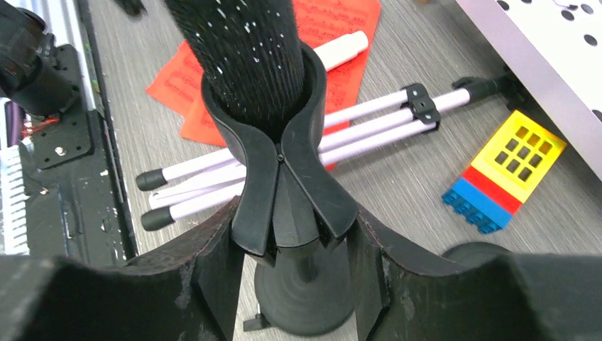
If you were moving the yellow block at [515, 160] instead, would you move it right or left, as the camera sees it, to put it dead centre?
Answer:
left
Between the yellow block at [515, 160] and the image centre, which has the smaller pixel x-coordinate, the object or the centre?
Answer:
the centre
